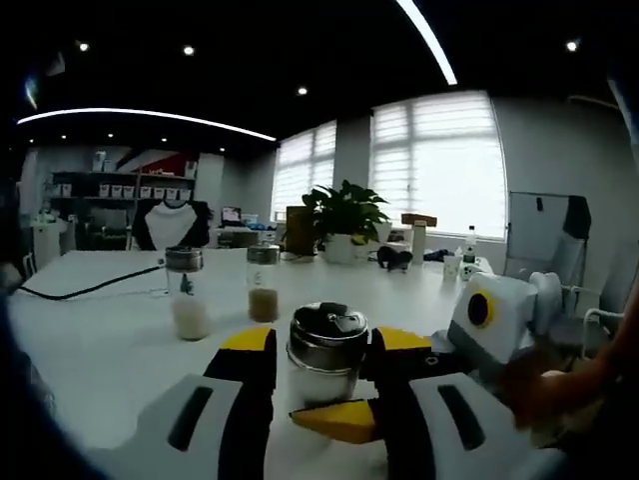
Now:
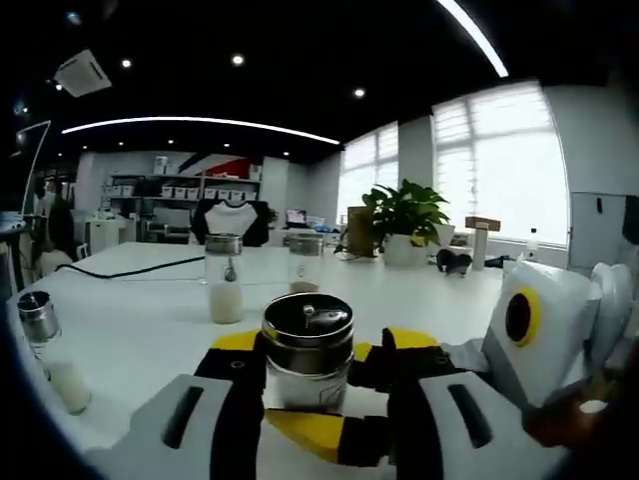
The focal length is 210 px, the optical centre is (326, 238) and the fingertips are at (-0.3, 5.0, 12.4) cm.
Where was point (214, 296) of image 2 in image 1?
[178, 312]
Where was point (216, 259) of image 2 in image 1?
[177, 274]
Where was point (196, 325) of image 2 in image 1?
[162, 345]
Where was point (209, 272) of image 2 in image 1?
[170, 288]
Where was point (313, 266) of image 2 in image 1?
[268, 273]
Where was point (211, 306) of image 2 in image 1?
[176, 323]
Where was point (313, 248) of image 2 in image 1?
[271, 257]
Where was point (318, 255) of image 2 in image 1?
[274, 263]
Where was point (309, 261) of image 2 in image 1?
[265, 269]
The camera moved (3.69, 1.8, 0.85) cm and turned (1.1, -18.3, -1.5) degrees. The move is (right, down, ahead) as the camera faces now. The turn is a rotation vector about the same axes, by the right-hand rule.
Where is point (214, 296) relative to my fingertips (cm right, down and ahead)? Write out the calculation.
Same point in image 1: (178, 312)
Lens distortion: too large to triangulate
Depth by eye ≈ 24.6 cm
Right of the camera ≈ -15.1 cm
Down from the camera ≈ 7.8 cm
From the fingertips = (right, down, depth) − fingertips = (-15.1, 7.8, 24.6) − (-0.3, 5.0, 12.4) = (-14.8, 2.8, 12.2) cm
Between the fingers? no
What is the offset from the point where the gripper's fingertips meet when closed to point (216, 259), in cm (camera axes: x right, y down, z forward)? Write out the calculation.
Same point in image 1: (177, 274)
Lens distortion: too large to triangulate
Depth by eye ≈ 24.3 cm
Right of the camera ≈ -14.1 cm
Down from the camera ≈ 2.8 cm
From the fingertips = (right, down, depth) − fingertips = (-14.1, 2.8, 24.3) − (-0.3, 5.0, 12.4) = (-13.8, -2.2, 11.9) cm
Between the fingers? no
